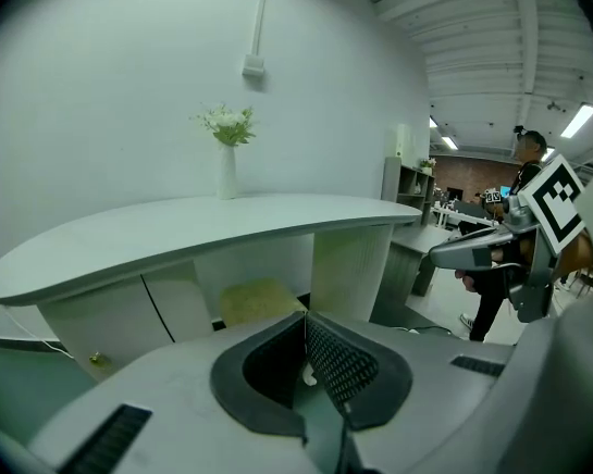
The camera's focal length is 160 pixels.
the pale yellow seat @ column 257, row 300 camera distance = 545 millimetres
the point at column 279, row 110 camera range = 605 millimetres
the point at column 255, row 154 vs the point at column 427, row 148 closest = the point at column 255, row 154
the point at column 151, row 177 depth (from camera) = 473 millimetres
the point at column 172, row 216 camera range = 285 millimetres
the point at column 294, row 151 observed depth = 703 millimetres
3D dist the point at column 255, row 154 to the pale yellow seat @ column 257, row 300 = 573 millimetres
